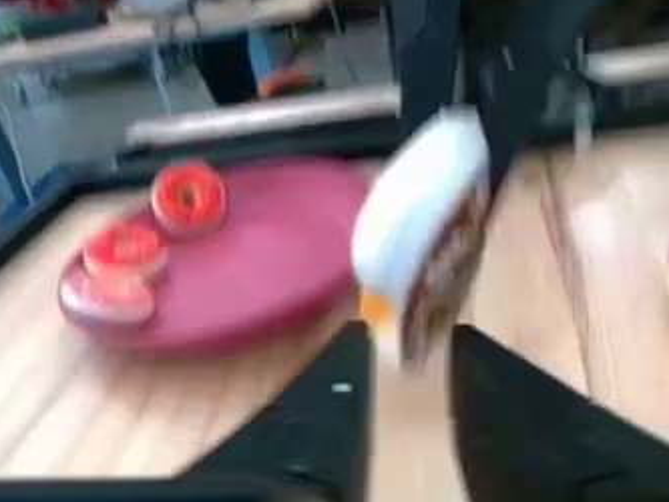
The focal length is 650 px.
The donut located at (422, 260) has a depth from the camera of 10.8 centimetres.
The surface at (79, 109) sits 344.9 centimetres from the camera.
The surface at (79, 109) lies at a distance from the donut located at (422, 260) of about 368.2 centimetres.
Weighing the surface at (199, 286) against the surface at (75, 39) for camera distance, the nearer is the surface at (199, 286).
